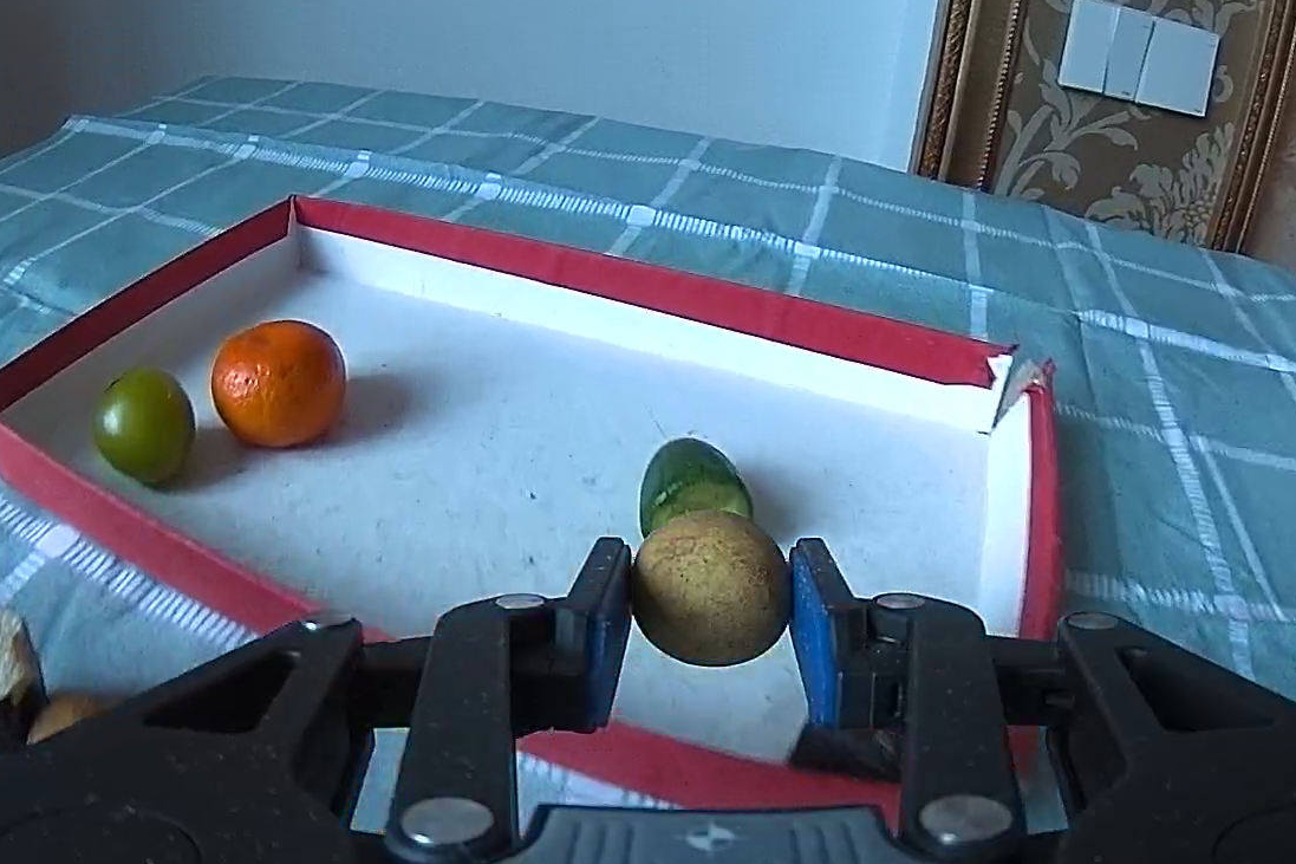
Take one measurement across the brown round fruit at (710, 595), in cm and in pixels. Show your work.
Real size ≈ 2.3 cm
Edge pixels: (710, 511), (710, 664)
Size in the image = 664 - 511 = 153 px
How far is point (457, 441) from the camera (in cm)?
28.4
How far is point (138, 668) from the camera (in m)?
0.186
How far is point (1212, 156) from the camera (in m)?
0.813
